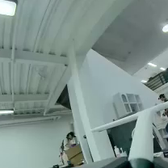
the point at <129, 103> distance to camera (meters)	2.75
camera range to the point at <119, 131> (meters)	1.40
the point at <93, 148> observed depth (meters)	1.43
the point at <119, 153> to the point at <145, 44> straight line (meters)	5.14
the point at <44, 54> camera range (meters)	2.24
